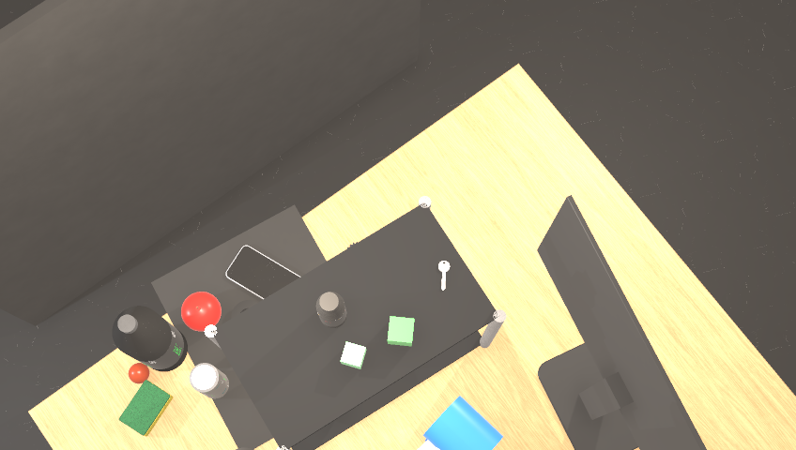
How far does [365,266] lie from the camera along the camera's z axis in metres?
1.826

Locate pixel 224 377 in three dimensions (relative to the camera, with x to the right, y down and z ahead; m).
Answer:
(-0.326, 0.287, 2.038)

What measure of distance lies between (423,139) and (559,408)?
0.602 m

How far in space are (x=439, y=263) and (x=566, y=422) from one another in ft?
1.522

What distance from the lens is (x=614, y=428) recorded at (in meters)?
2.058

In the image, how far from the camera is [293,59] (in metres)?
2.397

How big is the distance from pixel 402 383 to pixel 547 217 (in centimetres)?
44.4

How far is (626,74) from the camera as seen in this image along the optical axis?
9.613 ft

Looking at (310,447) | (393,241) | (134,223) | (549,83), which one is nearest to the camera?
(393,241)

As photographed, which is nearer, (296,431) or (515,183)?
(296,431)

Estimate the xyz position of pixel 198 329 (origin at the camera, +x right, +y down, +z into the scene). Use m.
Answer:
(-0.380, 0.199, 2.065)

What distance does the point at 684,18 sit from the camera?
2972 mm

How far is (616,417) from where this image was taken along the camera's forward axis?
2.063m

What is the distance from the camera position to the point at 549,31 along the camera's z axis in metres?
2.961

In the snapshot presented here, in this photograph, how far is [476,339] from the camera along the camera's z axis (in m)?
2.097

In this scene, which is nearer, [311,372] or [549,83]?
[311,372]

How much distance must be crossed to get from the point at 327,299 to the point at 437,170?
0.588 metres
